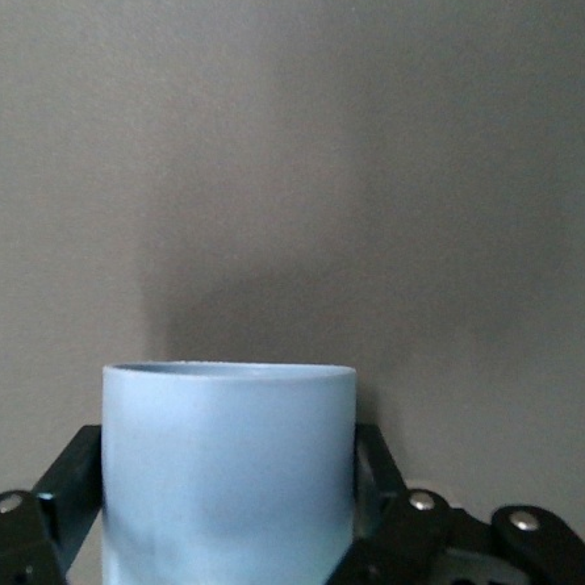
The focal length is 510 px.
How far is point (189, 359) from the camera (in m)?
0.193
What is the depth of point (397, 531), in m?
0.098
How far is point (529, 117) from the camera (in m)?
0.184
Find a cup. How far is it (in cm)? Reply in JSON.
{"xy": [228, 459], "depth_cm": 11.2}
